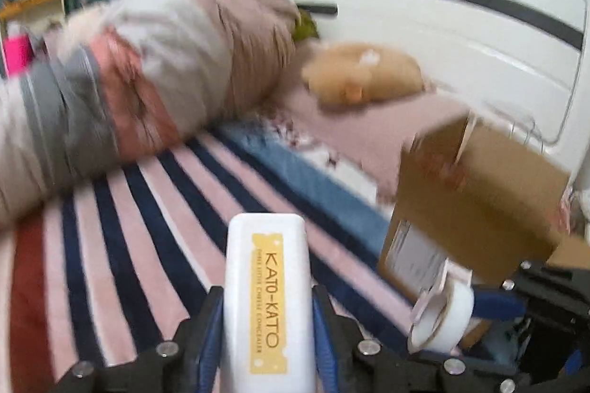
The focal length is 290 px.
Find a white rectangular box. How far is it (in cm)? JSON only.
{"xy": [267, 310], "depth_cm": 10.6}
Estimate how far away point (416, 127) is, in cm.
43.1
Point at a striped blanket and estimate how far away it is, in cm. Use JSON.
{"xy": [117, 277], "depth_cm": 32.3}
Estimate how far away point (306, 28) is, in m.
0.78
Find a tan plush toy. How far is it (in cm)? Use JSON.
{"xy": [359, 75], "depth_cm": 49.3}
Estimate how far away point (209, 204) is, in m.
0.43
